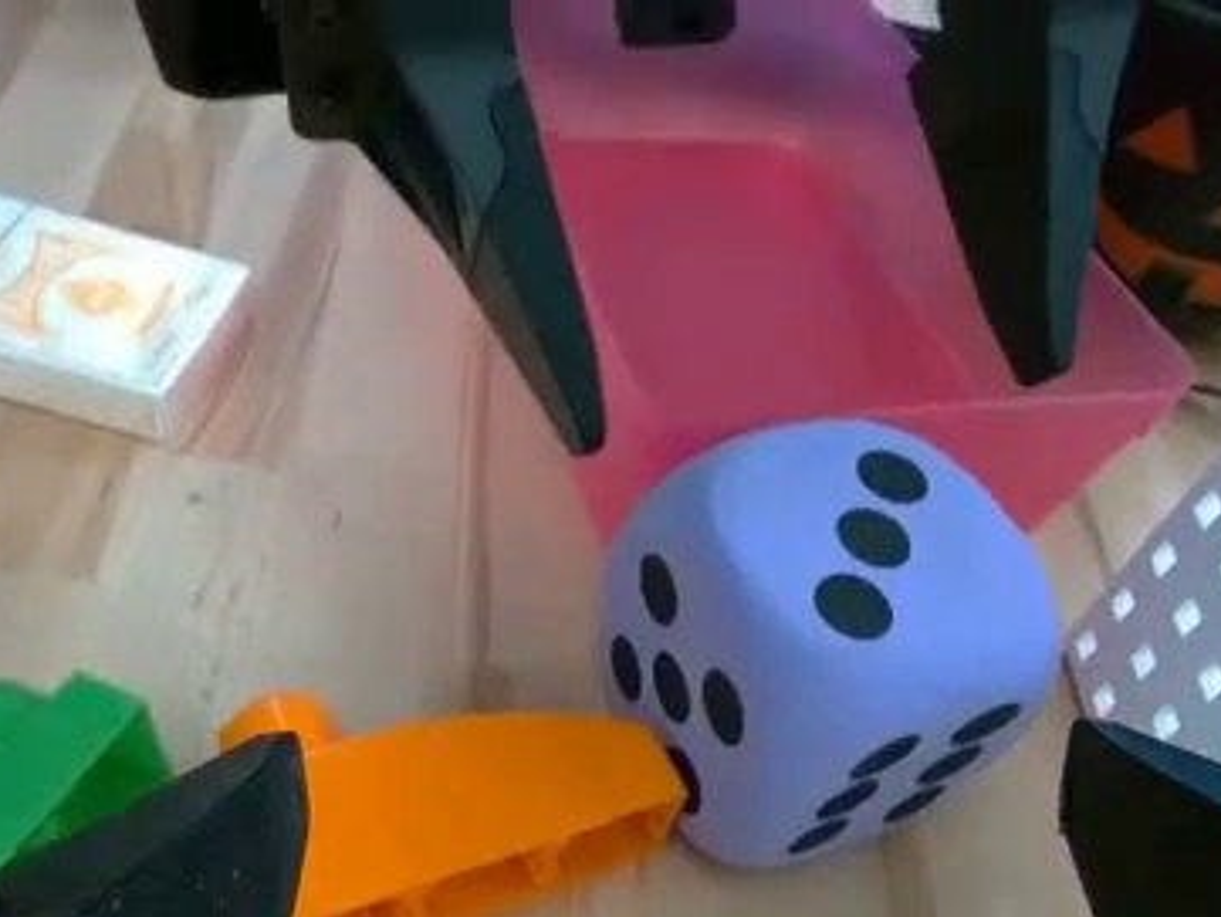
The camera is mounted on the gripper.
Q: Quick one: tapping the orange block at pixel x=481, y=810 to move it nearer the green block at pixel x=52, y=759. right or left side, as seen in the image?
Options: right | left
A: right
Q: If the two objects switched spots, which would shift left in the camera's view, the green block at pixel x=52, y=759 or the orange block at pixel x=481, y=810?
Options: the green block | the orange block
A: the orange block
